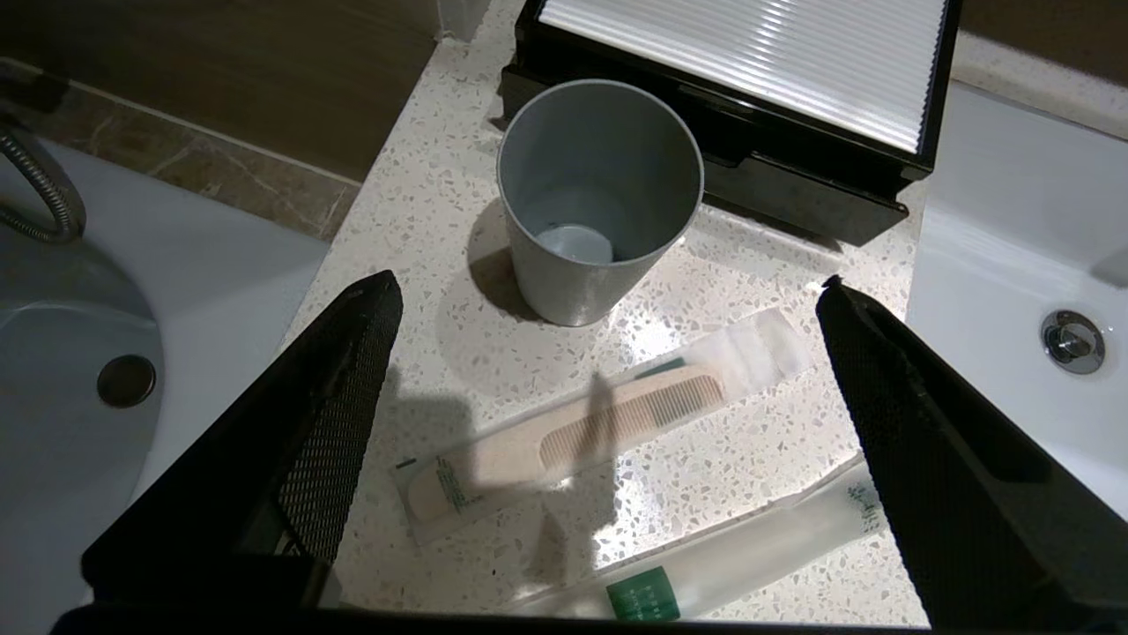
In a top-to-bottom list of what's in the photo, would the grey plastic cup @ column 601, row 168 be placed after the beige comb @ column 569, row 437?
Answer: no
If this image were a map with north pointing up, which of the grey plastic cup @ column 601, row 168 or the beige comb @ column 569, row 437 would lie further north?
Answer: the grey plastic cup
